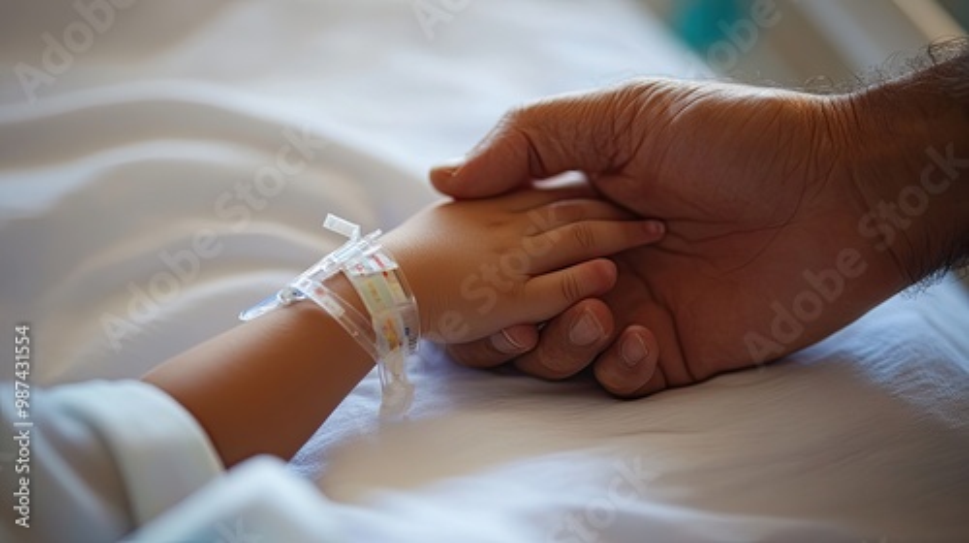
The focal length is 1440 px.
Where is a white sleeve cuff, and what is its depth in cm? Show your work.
Pixel: (146, 441)
Endpoints: (84, 384), (196, 489)
Apparent span = sqrt((196 - 84)**2 + (489 - 384)**2) = 154 px
True span ~ 7.0 cm
Depth = focal length * true span / apparent span = 1440 * 7.0 / 154 = 65.5 cm
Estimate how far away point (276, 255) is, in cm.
81.8
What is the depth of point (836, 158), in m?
0.798
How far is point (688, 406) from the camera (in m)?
0.758
